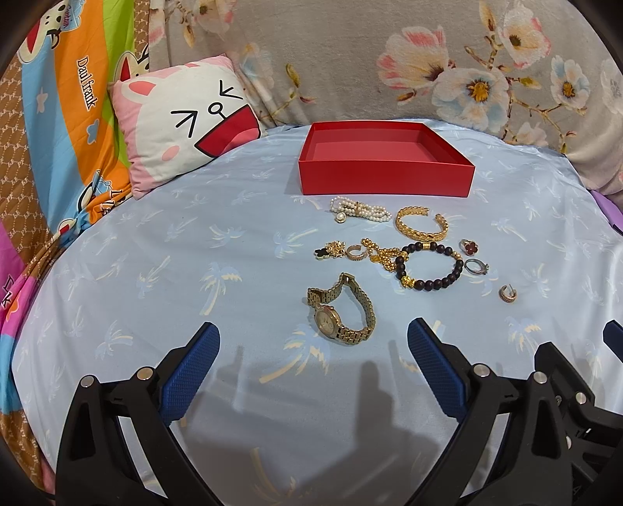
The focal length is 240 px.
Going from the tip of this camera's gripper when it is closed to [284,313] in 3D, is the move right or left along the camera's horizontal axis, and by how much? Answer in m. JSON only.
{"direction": "left", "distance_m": 0.020}

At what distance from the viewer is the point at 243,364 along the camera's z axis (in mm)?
142

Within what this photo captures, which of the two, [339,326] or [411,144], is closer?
[339,326]

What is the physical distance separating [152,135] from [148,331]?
0.433 meters

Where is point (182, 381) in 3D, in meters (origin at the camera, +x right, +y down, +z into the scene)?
(-0.048, 0.048, 0.070)

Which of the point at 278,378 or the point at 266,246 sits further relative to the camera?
the point at 266,246

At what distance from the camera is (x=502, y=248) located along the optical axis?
0.200 m

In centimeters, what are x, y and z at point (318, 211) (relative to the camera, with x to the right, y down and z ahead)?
(0.8, -4.9, 28.0)

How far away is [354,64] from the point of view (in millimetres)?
443

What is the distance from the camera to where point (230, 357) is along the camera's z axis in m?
0.146

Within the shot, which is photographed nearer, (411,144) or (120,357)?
(120,357)

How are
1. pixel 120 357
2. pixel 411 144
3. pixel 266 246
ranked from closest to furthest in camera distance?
pixel 120 357, pixel 266 246, pixel 411 144

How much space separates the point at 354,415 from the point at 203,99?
23.91 inches

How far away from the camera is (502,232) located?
0.221m

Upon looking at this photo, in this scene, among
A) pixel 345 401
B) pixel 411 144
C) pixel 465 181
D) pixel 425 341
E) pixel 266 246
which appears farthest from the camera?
pixel 411 144

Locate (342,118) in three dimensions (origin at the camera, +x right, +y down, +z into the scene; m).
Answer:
(0.082, -0.360, 0.570)

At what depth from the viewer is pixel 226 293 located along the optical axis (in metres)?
0.191

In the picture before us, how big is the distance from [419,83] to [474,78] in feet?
0.488

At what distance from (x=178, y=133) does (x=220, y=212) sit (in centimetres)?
28.0

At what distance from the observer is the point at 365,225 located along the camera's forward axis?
0.250 metres

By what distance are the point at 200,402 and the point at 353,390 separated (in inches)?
3.86

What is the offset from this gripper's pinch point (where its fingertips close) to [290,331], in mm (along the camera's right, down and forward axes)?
(-15, 20, 31)

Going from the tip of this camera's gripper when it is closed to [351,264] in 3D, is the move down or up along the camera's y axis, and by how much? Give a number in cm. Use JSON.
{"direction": "up", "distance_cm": 2.4}

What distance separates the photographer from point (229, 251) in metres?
0.235

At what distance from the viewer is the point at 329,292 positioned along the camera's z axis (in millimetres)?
174

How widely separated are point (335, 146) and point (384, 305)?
384 millimetres

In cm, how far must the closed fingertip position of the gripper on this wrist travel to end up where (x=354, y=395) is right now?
5.6
